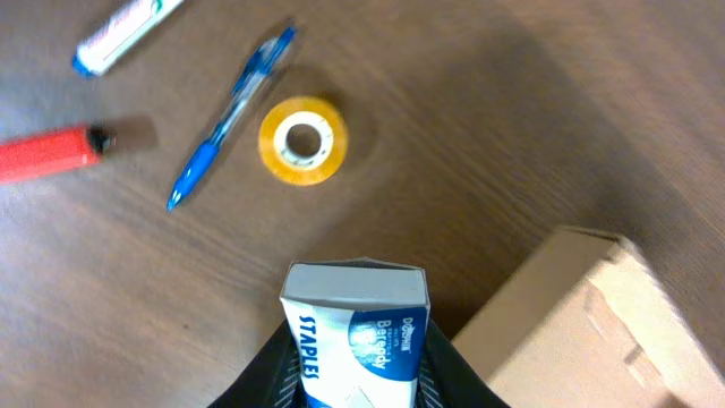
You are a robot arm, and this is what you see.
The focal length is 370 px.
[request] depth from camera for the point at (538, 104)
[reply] 0.258 metres
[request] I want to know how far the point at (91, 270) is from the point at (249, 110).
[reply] 0.168 metres
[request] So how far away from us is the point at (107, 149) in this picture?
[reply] 0.241 metres
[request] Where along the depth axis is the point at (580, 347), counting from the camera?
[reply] 0.229 metres
